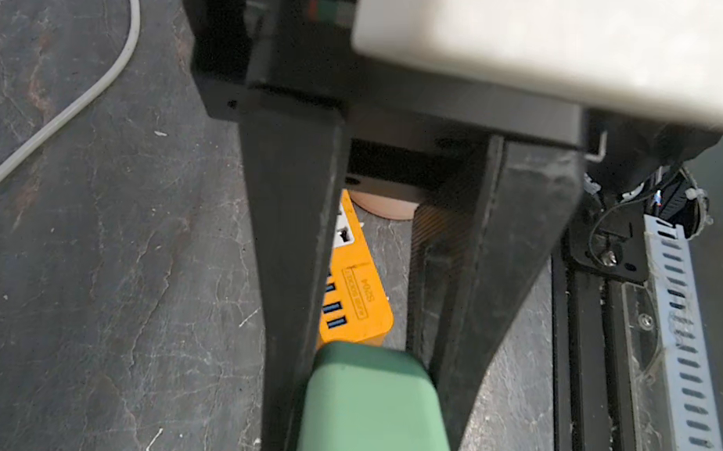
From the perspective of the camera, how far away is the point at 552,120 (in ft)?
0.34

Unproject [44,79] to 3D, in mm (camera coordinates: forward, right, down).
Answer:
(402, -239, -104)

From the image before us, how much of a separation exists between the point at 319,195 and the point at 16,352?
11.61 inches

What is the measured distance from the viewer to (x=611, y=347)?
0.40 metres

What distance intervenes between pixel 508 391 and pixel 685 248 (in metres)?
0.23

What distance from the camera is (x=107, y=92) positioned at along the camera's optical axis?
40.8cm

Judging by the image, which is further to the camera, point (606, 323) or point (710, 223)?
point (710, 223)

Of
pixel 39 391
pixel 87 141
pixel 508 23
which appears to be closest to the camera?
pixel 508 23

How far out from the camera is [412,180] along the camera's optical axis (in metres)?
0.15

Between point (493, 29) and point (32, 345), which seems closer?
point (493, 29)

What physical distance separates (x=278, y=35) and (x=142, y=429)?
0.902 ft

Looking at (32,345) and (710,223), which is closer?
(32,345)

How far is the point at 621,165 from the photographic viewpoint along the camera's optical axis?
423mm

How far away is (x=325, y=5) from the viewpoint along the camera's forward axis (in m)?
0.10

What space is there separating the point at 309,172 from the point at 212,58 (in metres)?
0.04

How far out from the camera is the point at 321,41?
0.328ft

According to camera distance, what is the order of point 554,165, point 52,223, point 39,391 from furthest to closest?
point 52,223 > point 39,391 > point 554,165

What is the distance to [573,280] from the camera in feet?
1.37

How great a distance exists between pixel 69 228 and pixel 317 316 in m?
0.31

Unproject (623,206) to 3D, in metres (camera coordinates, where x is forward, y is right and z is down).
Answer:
(0.444, 0.226, -0.015)

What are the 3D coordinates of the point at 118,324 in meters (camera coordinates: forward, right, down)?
(0.332, -0.149, 0.057)

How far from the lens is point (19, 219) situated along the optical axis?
13.74 inches

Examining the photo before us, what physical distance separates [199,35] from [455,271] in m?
0.07
